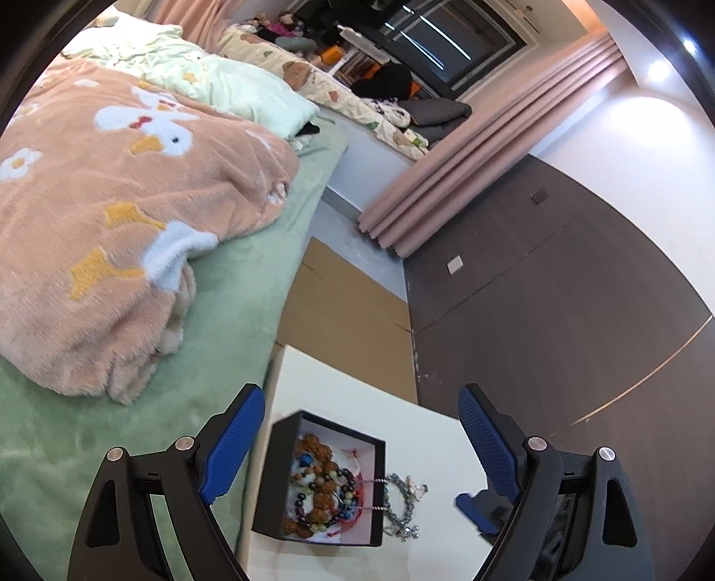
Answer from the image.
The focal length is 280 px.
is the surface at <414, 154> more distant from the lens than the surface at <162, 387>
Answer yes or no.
yes
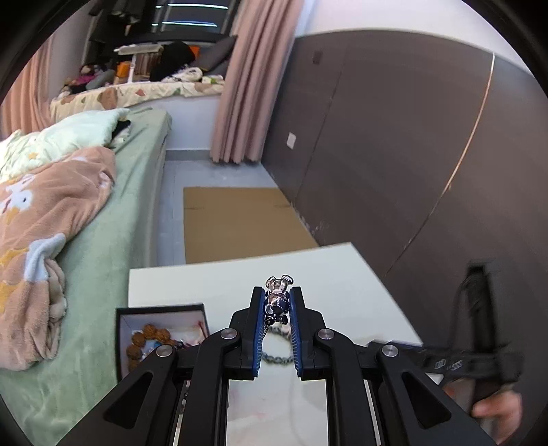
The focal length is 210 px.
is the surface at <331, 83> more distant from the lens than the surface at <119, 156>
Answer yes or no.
yes
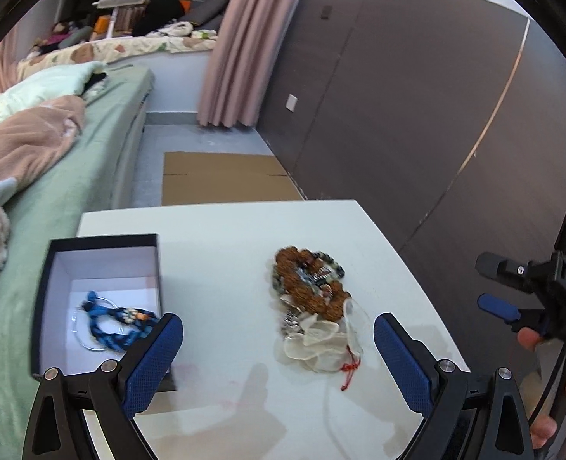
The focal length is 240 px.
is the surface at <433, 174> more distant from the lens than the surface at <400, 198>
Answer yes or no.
no
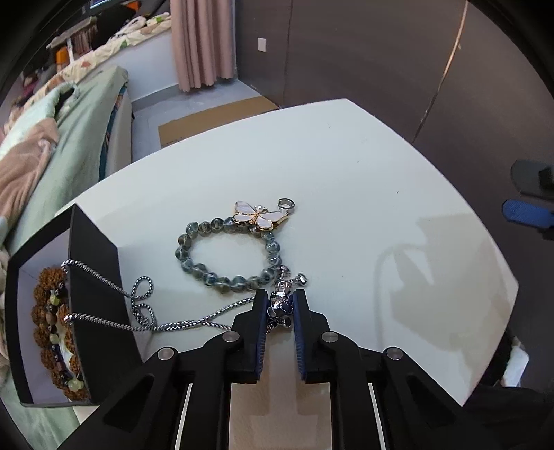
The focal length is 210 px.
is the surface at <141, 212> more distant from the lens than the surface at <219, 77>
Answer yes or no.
no
